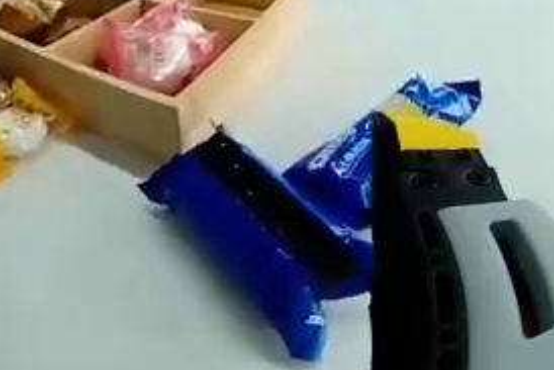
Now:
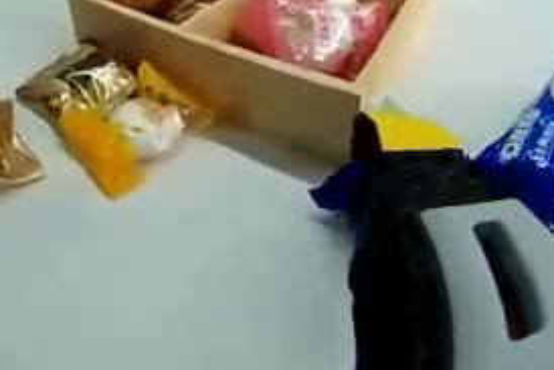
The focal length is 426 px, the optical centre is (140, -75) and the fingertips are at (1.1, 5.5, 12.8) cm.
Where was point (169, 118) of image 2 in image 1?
[33, 123]
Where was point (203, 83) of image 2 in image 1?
[63, 96]
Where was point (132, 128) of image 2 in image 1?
[3, 131]
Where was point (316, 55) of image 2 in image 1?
[153, 75]
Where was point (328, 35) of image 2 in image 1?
[164, 59]
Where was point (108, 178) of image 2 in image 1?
out of view
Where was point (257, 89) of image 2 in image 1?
[104, 102]
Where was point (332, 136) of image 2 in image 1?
[162, 141]
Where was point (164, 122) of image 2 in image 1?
[29, 127]
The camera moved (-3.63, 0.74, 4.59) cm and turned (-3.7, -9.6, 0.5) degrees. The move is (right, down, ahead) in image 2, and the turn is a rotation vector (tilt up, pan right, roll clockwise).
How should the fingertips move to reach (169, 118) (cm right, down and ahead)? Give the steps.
In image 1: (33, 123)
Lens distortion: too large to triangulate
Estimated depth ≈ 18.6 cm
Right of the camera ≈ 1.4 cm
Down from the camera ≈ 9.1 cm
Offset = (right, down, depth) - fingertips = (1.4, 9.1, 18.6) - (1.1, 5.5, 12.8) = (0.3, 3.6, 5.8) cm
Between the fingers? no
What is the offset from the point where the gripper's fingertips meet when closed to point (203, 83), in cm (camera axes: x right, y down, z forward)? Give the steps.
In image 1: (63, 96)
Lens distortion: too large to triangulate
Estimated depth ≈ 20.6 cm
Right of the camera ≈ 3.2 cm
Down from the camera ≈ 8.1 cm
Offset = (right, down, depth) - fingertips = (3.2, 8.1, 20.6) - (1.1, 5.5, 12.8) = (2.1, 2.6, 7.8) cm
Between the fingers? no
